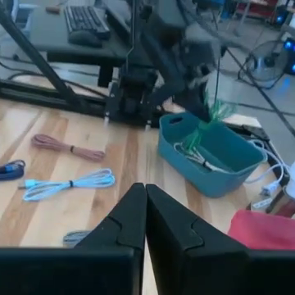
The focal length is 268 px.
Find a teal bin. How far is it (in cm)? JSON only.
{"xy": [210, 156], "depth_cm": 62.6}
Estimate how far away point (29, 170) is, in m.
0.503
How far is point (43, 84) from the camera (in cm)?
76.2
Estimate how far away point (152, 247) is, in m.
0.088
